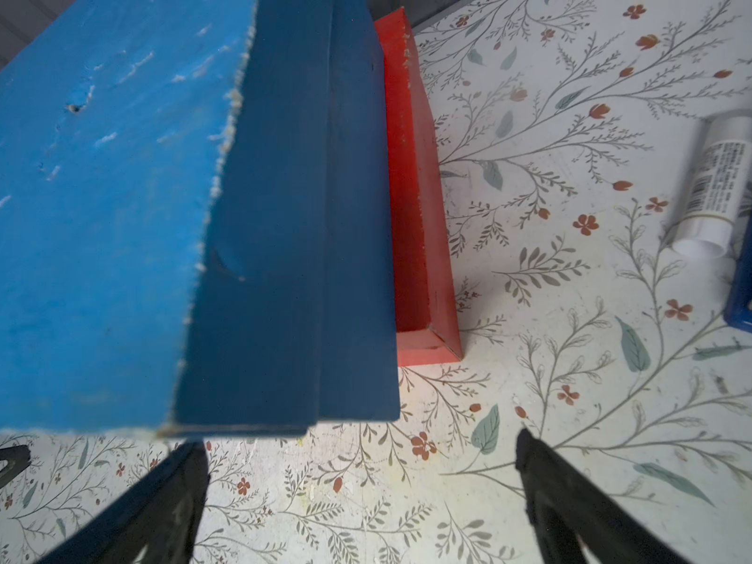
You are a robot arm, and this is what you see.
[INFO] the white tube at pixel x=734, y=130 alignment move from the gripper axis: Right by 243 millimetres, then up by 75 millimetres
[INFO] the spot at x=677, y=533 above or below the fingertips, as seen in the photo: Below
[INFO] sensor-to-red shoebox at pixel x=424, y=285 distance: 168 millimetres
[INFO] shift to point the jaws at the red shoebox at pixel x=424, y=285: Right by 29 millimetres, then up by 9 millimetres
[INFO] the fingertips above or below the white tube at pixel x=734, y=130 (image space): Below
